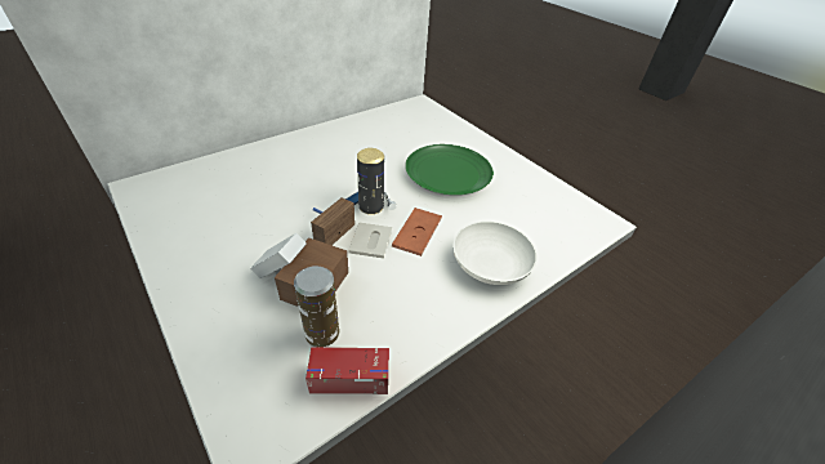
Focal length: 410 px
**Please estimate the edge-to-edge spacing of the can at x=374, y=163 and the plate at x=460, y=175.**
8.9 cm

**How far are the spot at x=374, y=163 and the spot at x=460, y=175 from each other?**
27.6 cm

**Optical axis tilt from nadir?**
47°

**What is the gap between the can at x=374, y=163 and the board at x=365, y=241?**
3.2 cm

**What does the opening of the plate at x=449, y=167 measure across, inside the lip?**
20.3 cm

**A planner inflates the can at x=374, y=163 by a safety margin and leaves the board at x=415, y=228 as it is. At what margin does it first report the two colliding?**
6.0 cm

